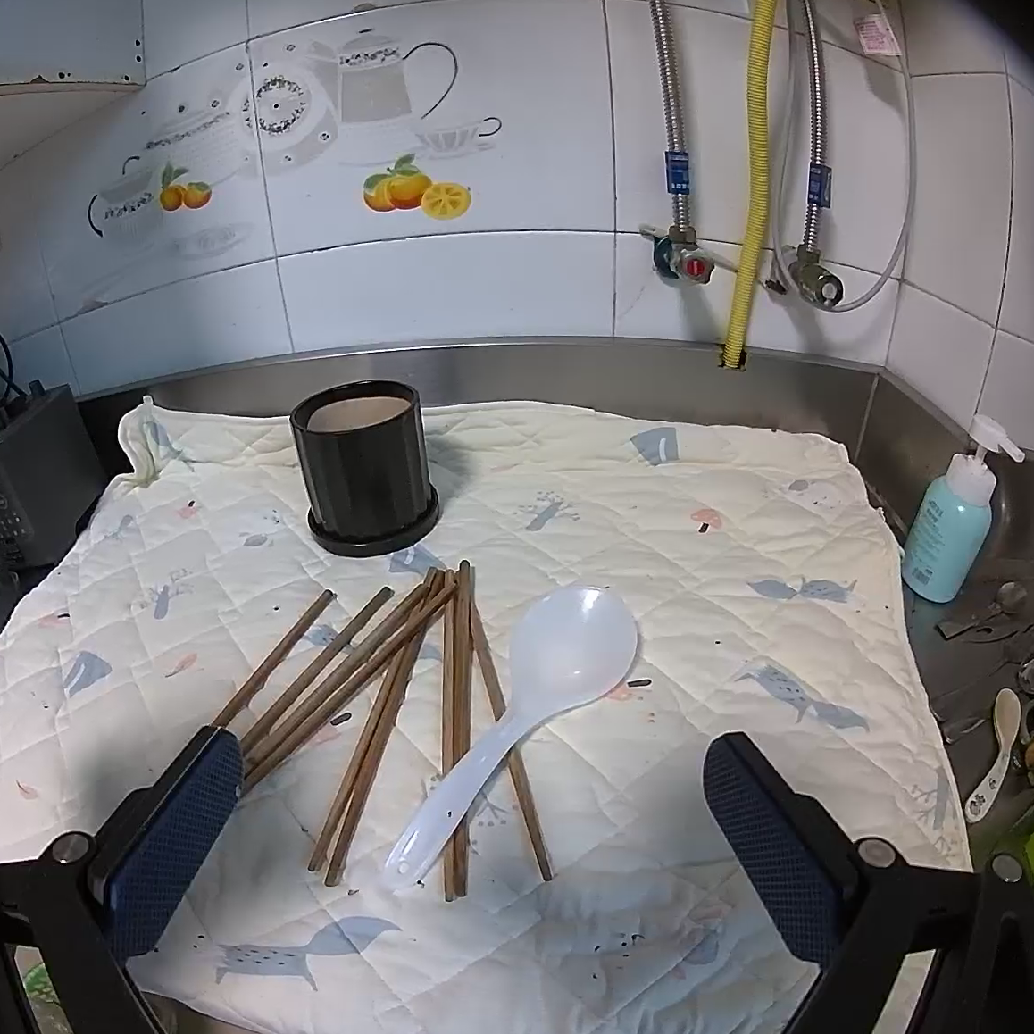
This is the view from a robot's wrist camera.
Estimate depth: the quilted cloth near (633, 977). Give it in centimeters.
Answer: 18.4 cm.
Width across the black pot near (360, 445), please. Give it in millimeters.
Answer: 96 mm.
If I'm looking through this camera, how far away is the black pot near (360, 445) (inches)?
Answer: 14.9 in.
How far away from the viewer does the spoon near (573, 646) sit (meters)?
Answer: 0.345 m.
